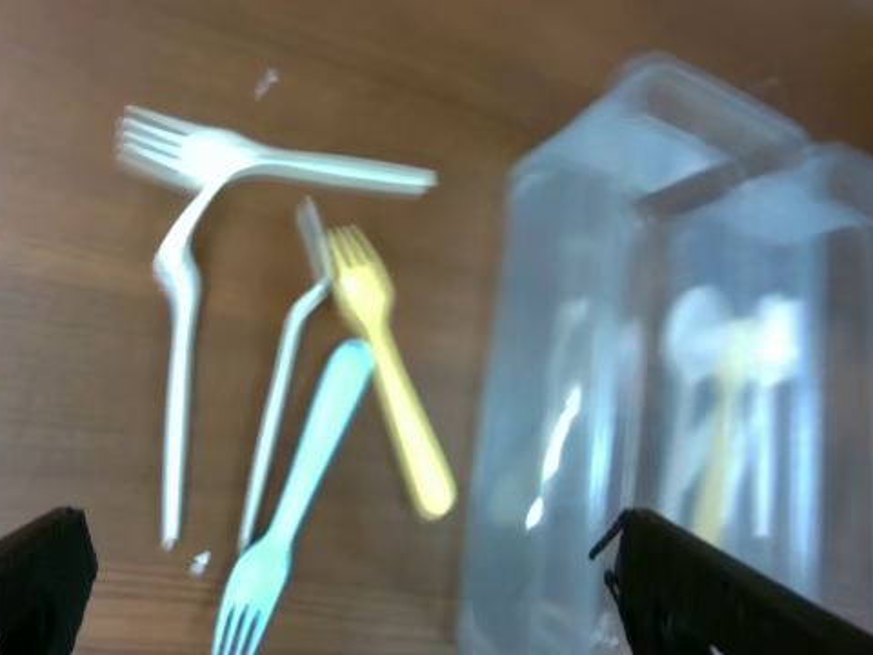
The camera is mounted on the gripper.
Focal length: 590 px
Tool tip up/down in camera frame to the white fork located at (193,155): up
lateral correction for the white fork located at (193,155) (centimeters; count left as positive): 8
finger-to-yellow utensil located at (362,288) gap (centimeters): 22
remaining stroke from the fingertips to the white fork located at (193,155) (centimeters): 23
